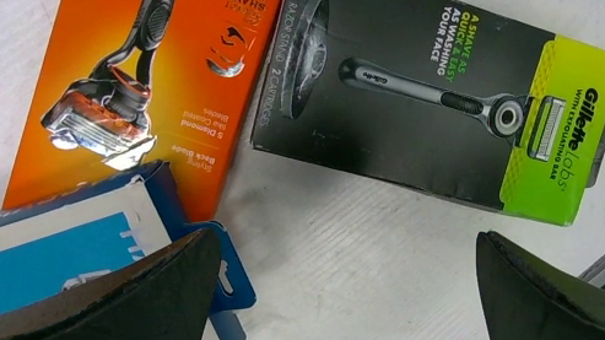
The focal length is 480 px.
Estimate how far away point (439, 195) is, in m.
0.25
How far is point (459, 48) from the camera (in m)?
0.24
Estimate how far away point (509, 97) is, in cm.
24.9
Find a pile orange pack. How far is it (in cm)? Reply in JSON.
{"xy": [167, 11], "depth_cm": 24.1}
